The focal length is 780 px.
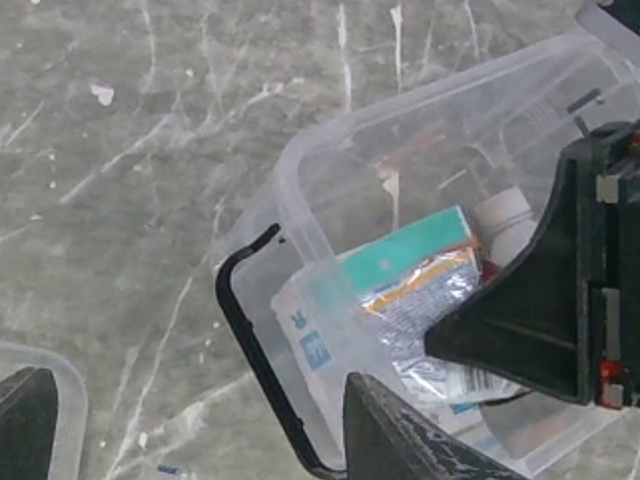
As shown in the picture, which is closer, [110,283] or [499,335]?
[499,335]

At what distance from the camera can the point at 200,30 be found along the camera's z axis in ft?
1.528

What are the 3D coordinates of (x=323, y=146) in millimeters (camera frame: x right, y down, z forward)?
(1, -39, 331)

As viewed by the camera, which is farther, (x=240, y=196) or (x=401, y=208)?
(x=401, y=208)

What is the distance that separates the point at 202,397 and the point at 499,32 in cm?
33.2

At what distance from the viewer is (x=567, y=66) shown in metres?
0.425

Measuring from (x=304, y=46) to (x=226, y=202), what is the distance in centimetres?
12.0

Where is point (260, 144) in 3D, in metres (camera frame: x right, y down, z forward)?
(-0.035, -0.055, 0.456)

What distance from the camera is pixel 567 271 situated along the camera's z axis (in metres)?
0.306

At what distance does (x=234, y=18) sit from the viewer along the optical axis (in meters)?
0.479

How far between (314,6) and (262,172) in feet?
0.407

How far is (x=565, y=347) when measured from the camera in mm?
316

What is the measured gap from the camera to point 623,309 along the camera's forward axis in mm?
284

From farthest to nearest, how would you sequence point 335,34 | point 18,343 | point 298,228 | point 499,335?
1. point 335,34
2. point 18,343
3. point 499,335
4. point 298,228

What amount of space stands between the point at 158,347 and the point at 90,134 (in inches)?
4.81

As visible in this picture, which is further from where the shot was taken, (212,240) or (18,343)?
(212,240)

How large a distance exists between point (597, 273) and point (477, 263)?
9.3 cm

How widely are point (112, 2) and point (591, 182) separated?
0.294 metres

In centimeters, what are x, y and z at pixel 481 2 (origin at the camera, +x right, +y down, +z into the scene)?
(10.9, -16.2, 56.3)

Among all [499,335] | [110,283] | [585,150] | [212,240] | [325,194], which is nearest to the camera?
[585,150]

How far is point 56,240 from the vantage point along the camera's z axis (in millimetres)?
390

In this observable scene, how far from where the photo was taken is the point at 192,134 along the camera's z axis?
441 millimetres

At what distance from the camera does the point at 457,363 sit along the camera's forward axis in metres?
0.358
